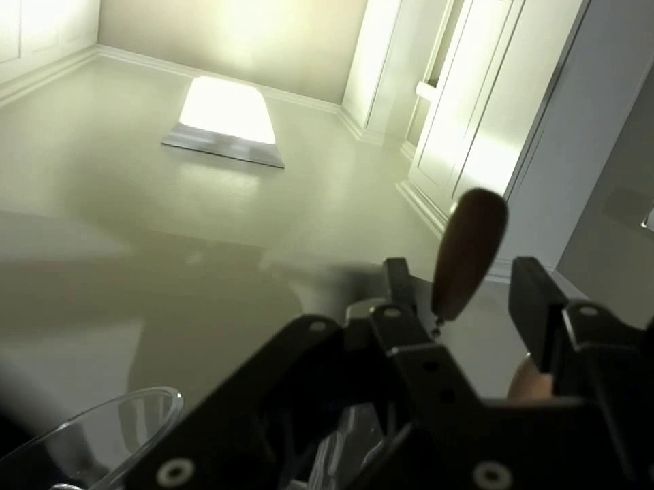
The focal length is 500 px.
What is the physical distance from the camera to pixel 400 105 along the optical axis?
3856 mm

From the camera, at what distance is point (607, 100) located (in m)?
1.73

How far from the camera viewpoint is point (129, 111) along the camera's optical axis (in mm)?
2933

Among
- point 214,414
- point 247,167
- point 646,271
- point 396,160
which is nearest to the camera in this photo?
point 214,414

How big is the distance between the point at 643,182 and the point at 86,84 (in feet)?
10.27

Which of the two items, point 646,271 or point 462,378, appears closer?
point 462,378

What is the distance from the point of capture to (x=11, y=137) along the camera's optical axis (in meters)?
2.20

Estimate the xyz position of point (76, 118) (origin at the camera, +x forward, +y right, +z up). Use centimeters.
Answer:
(261.9, -123.8, 63.3)

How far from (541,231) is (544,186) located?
0.674 ft

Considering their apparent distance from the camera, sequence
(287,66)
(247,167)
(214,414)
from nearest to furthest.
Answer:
(214,414) → (247,167) → (287,66)

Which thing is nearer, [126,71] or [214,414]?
[214,414]

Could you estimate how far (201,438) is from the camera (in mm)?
87

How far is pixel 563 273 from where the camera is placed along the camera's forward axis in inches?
80.42

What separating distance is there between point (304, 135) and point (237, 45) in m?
1.29

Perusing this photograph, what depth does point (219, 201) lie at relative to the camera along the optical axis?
2113mm

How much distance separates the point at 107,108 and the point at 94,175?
1.00 m

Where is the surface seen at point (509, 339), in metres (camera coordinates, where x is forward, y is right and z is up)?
(1.601, 0.604, -0.314)

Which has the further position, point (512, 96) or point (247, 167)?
point (247, 167)

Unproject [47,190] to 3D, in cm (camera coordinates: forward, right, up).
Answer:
(184.4, -96.9, 18.9)

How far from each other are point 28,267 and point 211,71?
3229mm

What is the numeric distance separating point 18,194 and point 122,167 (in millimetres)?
470

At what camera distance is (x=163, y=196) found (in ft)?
6.65

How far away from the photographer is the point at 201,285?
1.52 meters
